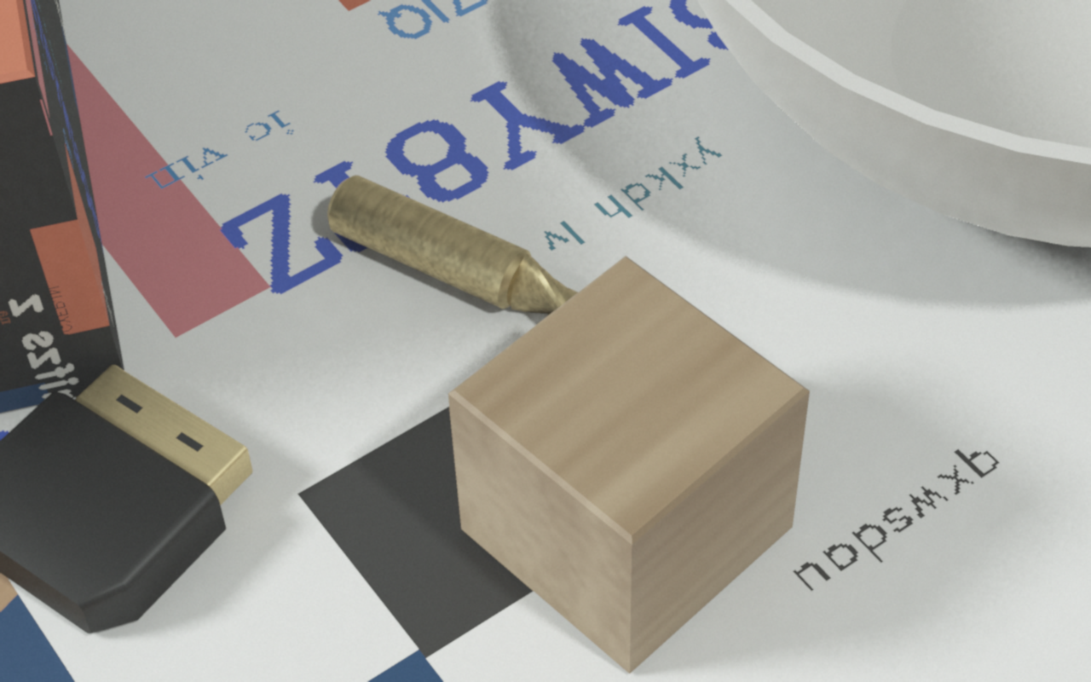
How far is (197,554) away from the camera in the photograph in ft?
1.003

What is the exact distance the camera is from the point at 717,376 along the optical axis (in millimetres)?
283

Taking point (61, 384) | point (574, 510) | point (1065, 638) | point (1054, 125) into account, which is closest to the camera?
point (574, 510)

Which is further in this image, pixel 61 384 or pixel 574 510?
pixel 61 384

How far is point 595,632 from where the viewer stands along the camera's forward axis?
0.964 ft

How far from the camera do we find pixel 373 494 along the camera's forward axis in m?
0.315

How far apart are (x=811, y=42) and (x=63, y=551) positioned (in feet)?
0.511

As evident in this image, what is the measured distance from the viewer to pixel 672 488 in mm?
272

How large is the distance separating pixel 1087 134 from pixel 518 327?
10.4 centimetres

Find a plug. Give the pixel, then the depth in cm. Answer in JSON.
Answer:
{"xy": [112, 499], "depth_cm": 30.2}

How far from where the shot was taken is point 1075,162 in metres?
0.280

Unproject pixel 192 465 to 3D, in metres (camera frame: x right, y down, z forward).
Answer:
(-0.053, 0.019, 0.308)

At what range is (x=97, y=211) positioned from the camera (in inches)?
13.87

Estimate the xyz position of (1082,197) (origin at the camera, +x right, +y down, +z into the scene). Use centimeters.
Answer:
(7.5, -2.0, 28.8)

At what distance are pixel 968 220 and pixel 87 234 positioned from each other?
0.134m

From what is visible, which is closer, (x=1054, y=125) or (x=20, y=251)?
(x=20, y=251)

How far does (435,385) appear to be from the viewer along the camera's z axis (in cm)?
32.7

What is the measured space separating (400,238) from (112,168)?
58mm
